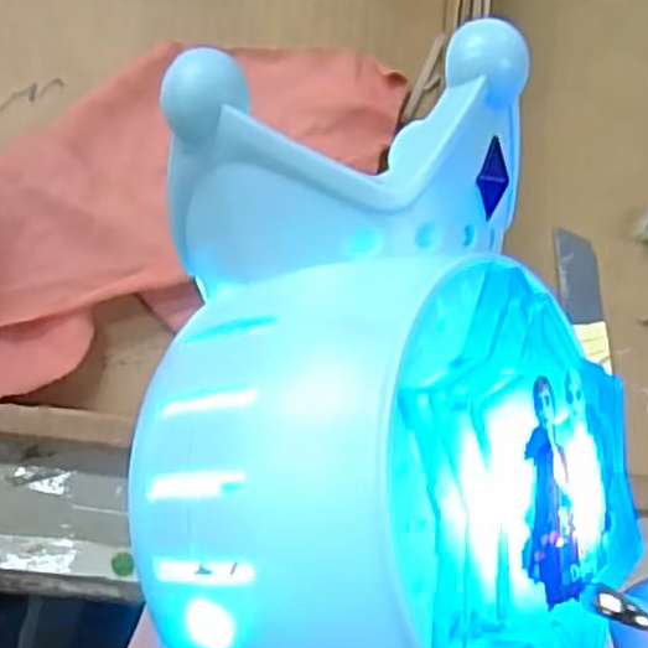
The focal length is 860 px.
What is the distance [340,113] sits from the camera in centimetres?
41.2

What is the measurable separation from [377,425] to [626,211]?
33.6 cm

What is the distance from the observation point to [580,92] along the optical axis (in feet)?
1.366

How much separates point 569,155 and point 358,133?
0.096 metres

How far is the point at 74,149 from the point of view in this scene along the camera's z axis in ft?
1.303

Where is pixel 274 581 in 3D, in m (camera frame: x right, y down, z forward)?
(-0.006, 0.031, 0.098)

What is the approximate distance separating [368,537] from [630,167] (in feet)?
1.152

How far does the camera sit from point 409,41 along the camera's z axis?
0.423 metres

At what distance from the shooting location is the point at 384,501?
0.314ft

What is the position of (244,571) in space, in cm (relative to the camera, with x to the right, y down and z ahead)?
(-0.9, 3.0, 9.9)

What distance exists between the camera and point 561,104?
0.415 m

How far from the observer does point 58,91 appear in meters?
0.421

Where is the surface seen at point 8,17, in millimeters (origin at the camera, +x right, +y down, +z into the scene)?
(-152, -144, 432)

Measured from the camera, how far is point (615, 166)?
16.04 inches

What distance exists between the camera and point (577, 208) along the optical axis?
0.404 meters
